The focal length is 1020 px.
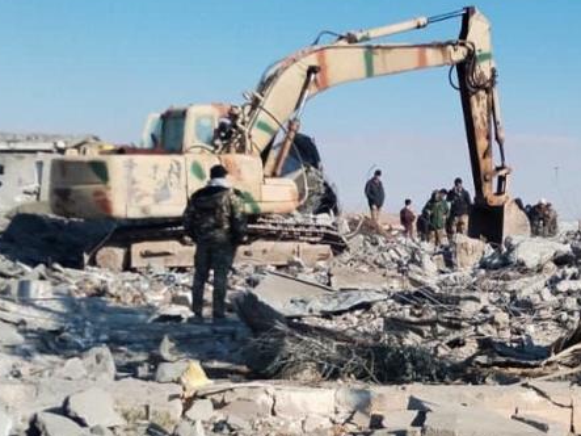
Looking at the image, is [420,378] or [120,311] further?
[120,311]

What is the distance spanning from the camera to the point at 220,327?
1018 cm

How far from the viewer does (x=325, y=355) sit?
8.08 meters

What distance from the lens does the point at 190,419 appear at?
7.10m

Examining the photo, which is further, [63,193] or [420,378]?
[63,193]

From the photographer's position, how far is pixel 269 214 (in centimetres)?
1565

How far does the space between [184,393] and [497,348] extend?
2.85 metres

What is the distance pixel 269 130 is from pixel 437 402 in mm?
9120

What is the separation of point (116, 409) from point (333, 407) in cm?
150

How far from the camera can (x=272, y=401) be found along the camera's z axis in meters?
7.34

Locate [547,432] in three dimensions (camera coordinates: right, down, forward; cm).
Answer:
(169, 141, 656)

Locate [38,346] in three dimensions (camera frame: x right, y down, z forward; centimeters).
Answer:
(-215, 110, 913)

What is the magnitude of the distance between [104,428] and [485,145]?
1206cm

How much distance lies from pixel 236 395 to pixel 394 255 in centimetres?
971

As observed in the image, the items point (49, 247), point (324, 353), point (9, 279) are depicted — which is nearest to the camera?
point (324, 353)

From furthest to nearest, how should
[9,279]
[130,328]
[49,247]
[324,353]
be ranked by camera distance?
[49,247] → [9,279] → [130,328] → [324,353]

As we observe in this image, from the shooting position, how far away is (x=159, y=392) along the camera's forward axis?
7465 mm

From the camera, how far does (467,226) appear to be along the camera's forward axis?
19.1 m

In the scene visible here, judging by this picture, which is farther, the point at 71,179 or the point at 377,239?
the point at 377,239

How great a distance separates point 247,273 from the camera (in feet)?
46.5

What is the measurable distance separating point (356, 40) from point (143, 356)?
877cm

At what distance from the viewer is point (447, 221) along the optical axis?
20883mm

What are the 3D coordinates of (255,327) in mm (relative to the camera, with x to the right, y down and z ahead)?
(-302, 958, 9020)
